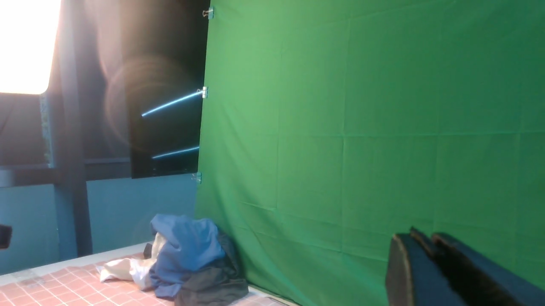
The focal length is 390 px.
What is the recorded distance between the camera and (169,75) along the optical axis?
1472 millimetres

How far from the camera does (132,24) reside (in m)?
1.51

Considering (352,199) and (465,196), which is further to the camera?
(352,199)

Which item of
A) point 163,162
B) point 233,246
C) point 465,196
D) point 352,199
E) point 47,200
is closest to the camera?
point 465,196

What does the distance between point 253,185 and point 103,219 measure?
3.229 ft

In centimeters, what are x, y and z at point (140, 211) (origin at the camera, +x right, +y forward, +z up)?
(-64.4, 178.5, -23.5)

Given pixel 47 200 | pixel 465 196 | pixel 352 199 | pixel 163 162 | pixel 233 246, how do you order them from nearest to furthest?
pixel 465 196, pixel 352 199, pixel 233 246, pixel 163 162, pixel 47 200

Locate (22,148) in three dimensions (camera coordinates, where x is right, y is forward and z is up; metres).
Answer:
(-1.024, 1.538, 0.044)

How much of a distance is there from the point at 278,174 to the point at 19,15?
983 millimetres

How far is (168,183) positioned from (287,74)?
44.44 inches

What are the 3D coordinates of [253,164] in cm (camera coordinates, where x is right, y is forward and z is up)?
(-7.2, 101.7, -1.1)

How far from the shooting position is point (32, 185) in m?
1.59

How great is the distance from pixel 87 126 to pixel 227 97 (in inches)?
35.38

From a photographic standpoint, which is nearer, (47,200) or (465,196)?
(465,196)

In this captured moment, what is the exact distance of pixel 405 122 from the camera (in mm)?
756

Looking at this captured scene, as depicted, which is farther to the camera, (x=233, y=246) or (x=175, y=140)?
(x=175, y=140)

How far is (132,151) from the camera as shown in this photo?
135.4cm

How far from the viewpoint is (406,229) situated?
0.77 m

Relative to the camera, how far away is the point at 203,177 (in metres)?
1.13

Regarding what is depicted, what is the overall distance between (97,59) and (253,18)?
3.194 feet

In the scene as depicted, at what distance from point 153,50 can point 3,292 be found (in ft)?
3.12

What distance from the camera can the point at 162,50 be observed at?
57.89 inches

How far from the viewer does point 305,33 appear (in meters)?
0.90
